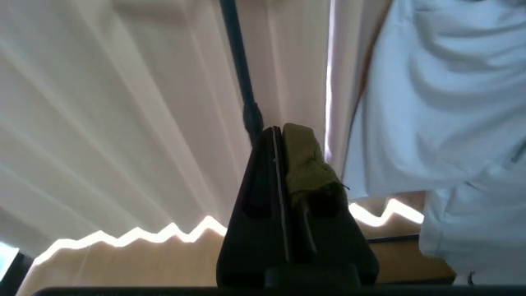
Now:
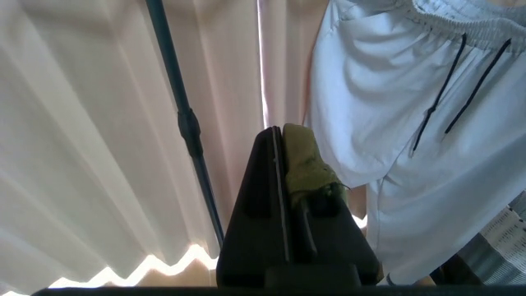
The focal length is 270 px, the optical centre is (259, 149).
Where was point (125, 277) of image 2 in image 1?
[186, 234]
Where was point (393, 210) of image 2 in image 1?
[465, 215]
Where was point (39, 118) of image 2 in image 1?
[120, 97]
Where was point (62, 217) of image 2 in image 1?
[138, 181]
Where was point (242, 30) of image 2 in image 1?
[315, 14]
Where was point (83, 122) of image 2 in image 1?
[156, 102]
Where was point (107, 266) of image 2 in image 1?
[172, 224]
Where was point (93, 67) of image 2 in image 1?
[166, 52]
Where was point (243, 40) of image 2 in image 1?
[315, 25]
